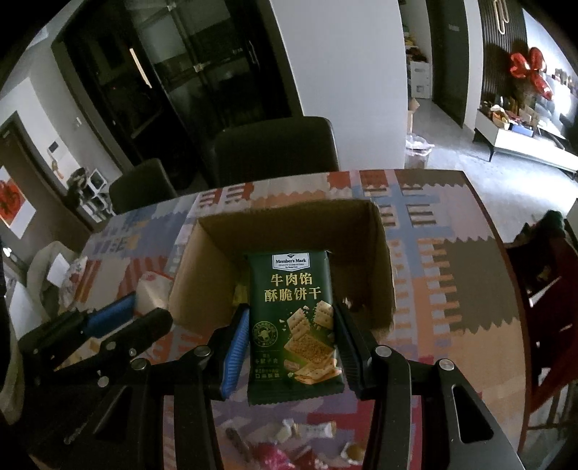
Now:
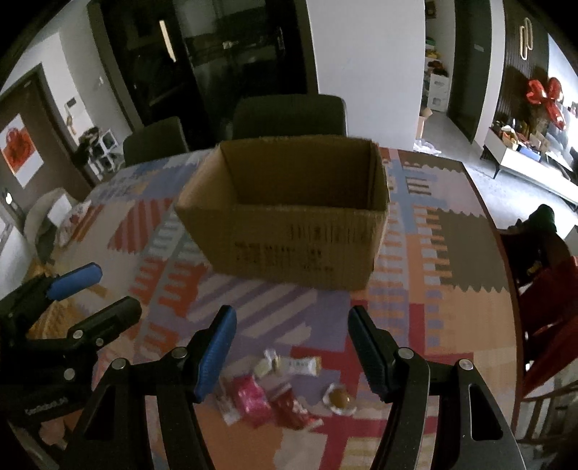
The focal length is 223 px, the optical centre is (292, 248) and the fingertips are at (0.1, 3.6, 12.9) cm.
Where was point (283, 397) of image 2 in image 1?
[304, 457]
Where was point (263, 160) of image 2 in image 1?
[249, 230]
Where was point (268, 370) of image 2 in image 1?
[289, 435]
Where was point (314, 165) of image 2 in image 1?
[307, 230]
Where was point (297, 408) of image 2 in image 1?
[319, 465]
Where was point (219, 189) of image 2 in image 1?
[209, 266]
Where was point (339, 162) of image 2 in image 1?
[334, 224]
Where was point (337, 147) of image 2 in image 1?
[332, 211]
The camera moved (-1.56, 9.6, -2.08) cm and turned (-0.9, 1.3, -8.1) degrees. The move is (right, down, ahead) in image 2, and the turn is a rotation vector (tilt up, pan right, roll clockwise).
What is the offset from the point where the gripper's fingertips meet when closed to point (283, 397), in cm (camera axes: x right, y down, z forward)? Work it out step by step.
Same point in image 1: (304, 457)
Lens distortion: too large to triangulate
Estimated depth ≈ 22.1 cm
Right of the camera ≈ -1.1 cm
Down from the camera ≈ 17.5 cm
Offset = (right, down, depth) - fingertips = (-1.1, 17.5, 22.1) - (0.1, 3.6, 12.9) = (-1.2, 13.9, 9.2) cm
Is that point where the fingertips would close? no
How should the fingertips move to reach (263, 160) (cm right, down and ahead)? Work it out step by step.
Same point in image 1: (249, 230)
Lens distortion: too large to triangulate
Estimated depth ≈ 31.7 cm
Right of the camera ≈ -4.4 cm
Down from the camera ≈ -13.3 cm
Offset = (right, down, depth) - fingertips = (-4.4, -13.3, 31.7) - (0.1, 3.6, 12.9) = (-4.5, -16.9, 18.8) cm
Is that point where the fingertips would close? no
